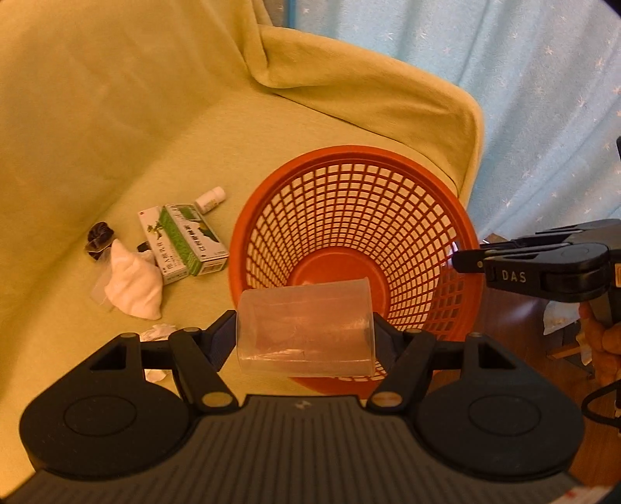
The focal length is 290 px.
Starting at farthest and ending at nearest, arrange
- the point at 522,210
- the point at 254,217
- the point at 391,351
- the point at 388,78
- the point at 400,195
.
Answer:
the point at 522,210, the point at 388,78, the point at 400,195, the point at 254,217, the point at 391,351

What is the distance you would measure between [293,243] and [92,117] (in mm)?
350

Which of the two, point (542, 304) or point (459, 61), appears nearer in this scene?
point (459, 61)

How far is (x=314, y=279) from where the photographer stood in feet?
1.282

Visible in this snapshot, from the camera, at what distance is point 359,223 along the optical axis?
34.1 centimetres

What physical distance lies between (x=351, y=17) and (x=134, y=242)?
2.132ft

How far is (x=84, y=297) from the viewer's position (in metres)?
0.352

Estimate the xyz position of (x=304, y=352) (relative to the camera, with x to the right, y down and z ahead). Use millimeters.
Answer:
(1, 50, 137)

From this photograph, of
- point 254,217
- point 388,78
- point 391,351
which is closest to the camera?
point 391,351

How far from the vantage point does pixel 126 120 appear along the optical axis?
37.7 cm

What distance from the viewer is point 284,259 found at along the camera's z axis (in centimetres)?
34.4

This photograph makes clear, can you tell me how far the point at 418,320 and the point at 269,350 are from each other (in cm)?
20.3

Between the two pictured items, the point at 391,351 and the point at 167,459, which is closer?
the point at 167,459

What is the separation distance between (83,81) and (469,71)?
787 millimetres

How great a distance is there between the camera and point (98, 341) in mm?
327

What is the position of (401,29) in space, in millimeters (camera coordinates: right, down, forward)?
(220, -495, 489)

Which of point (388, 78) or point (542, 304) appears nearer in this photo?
point (388, 78)

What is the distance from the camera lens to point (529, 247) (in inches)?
6.38

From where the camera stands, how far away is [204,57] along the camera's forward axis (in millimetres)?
463

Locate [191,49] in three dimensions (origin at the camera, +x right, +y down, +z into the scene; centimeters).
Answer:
(-20.8, -37.2, 41.7)

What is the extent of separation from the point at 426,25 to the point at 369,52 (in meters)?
0.163

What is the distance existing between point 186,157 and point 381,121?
0.404 meters

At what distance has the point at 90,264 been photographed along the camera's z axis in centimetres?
37.4
